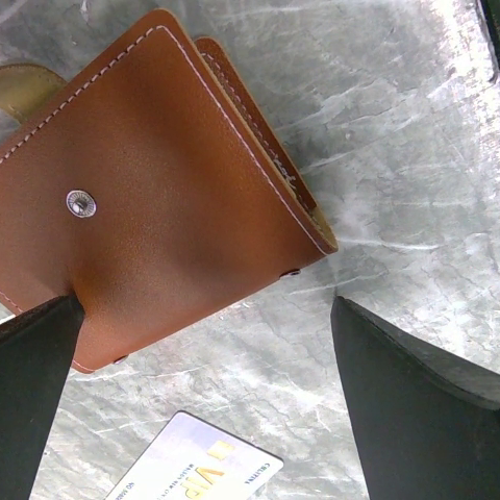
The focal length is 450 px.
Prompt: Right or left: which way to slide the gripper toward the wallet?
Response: left

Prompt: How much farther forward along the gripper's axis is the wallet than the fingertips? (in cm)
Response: 0.9

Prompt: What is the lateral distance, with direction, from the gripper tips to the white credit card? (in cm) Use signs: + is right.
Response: -0.4

